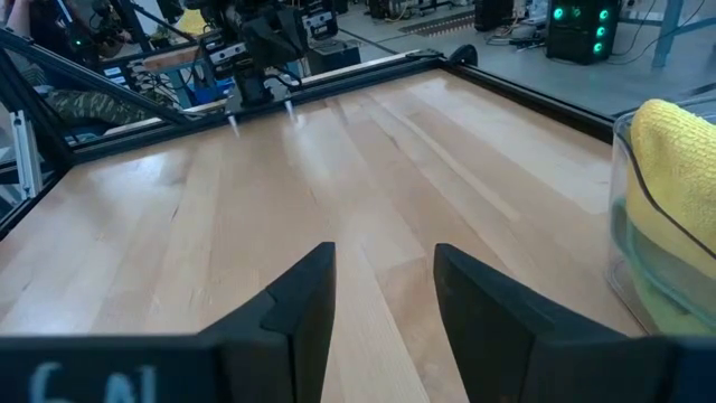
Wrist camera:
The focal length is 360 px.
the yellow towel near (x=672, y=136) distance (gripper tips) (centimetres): 14.5
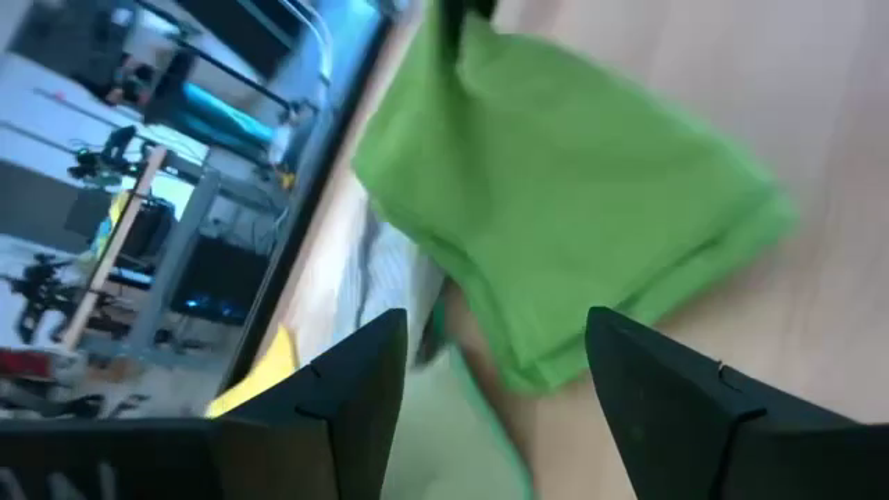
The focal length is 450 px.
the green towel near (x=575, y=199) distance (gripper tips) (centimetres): 13.3
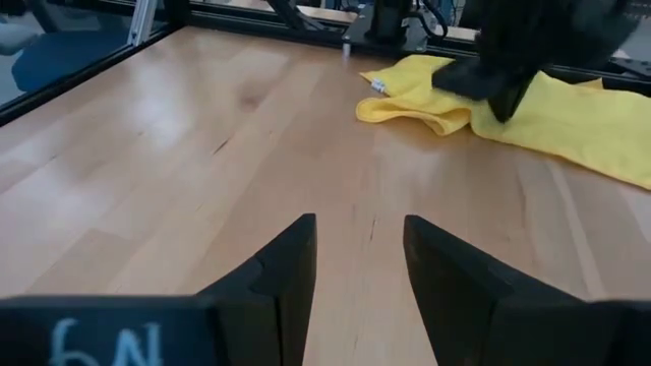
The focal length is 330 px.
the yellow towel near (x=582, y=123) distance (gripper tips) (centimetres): 40.2
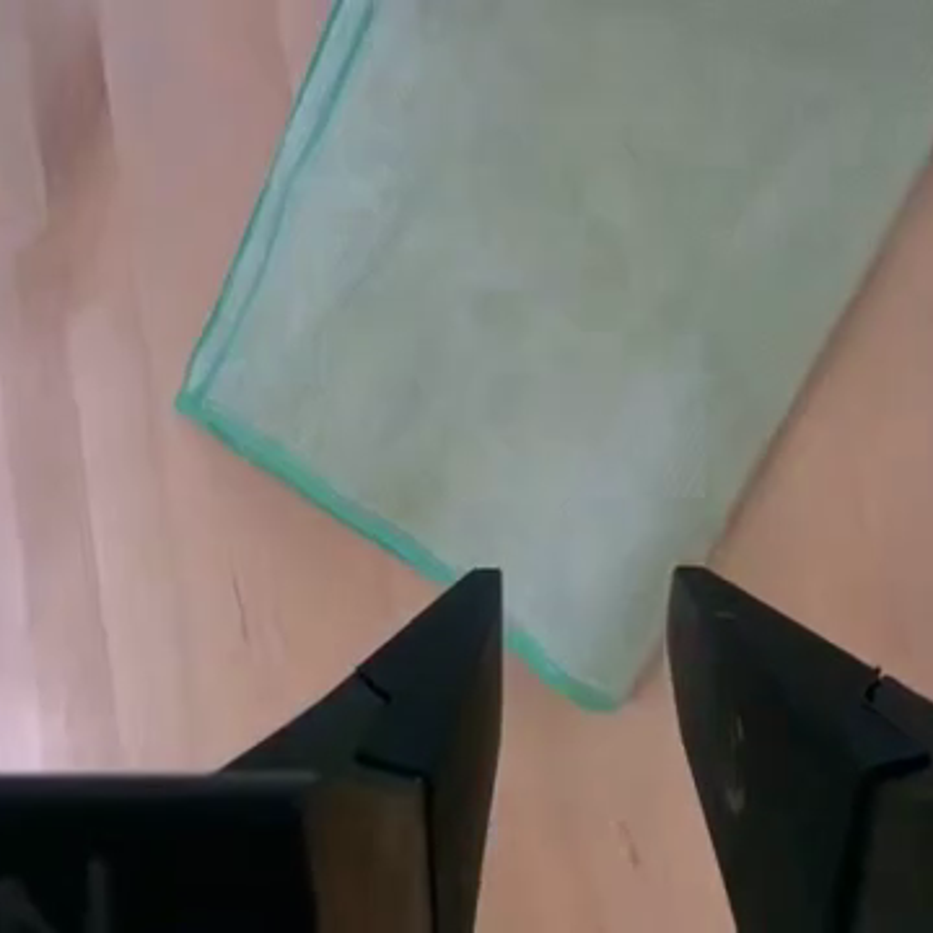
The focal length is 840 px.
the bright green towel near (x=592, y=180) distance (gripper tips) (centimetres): 16.9
